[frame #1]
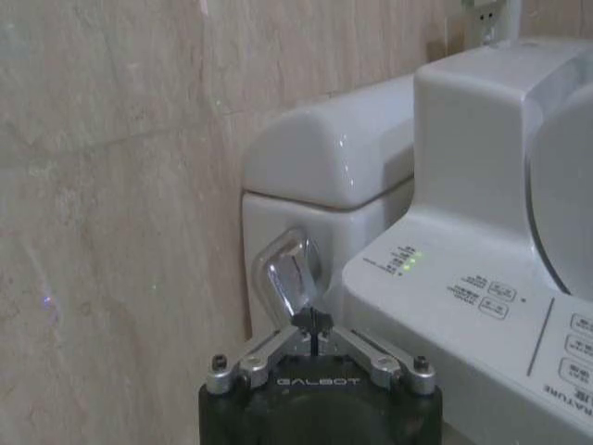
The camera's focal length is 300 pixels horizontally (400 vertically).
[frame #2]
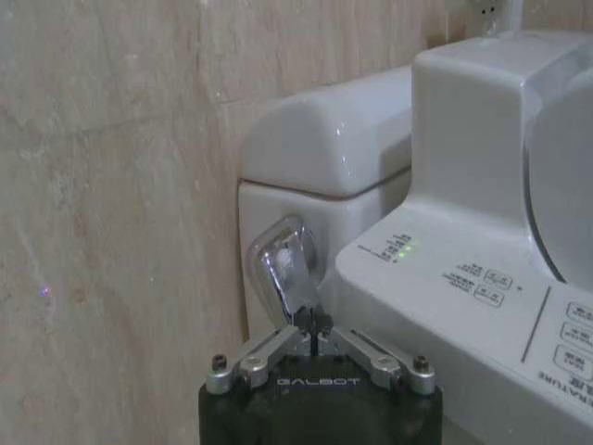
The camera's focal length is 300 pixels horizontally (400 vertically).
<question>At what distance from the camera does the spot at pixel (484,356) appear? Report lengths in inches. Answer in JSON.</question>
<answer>{"estimate_in": 5.7}</answer>
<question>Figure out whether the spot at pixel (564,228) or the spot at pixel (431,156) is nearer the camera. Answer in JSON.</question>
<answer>{"estimate": "spot at pixel (564,228)"}</answer>
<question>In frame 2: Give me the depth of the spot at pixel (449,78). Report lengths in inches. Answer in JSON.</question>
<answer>{"estimate_in": 8.1}</answer>
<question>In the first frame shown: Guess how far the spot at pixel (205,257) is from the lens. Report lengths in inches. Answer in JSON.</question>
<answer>{"estimate_in": 11.5}</answer>
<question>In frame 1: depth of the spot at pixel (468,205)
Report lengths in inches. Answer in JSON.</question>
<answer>{"estimate_in": 8.7}</answer>
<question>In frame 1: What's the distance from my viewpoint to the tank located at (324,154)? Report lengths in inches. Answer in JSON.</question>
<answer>{"estimate_in": 10.1}</answer>
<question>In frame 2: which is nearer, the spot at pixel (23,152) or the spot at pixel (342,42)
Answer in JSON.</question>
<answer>{"estimate": "spot at pixel (23,152)"}</answer>
